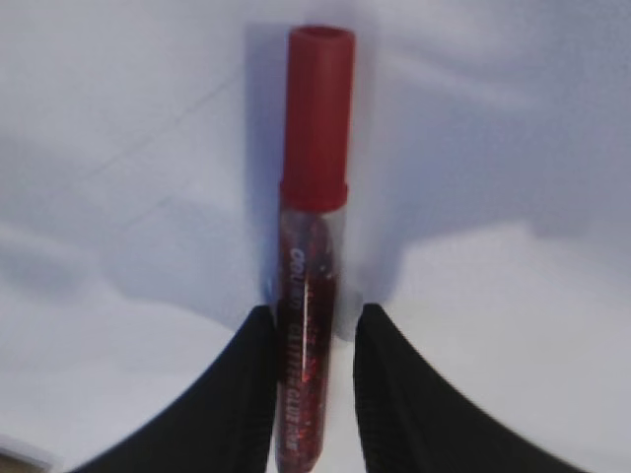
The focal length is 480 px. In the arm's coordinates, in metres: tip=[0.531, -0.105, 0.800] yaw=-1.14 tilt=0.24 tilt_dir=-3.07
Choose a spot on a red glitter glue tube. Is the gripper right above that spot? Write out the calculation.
Red glitter glue tube: pixel (311, 247)
Where the gripper would land: (312, 319)
Gap right in the picture ≈ 0.000 m
Gap up in the picture ≈ 0.027 m
Picture right, in the arm's axes = (cos(yaw), sin(yaw)) = (cos(-1.14), sin(-1.14)) = (0.418, -0.909)
Picture up, in the arm's axes = (-sin(yaw), cos(yaw)) = (0.909, 0.418)
Move = gap right × picture right + gap up × picture up = 0.000 × (0.418, -0.909) + 0.027 × (0.909, 0.418) = (0.025, 0.011) m
Goal = tip + move = (0.531, -0.105) + (0.025, 0.011) = (0.556, -0.094) m
Length of the move = √(0.025² + 0.011²) = 0.027 m
Lined up (within 0.02 m)? 0.027 ≥ 0.02, so no
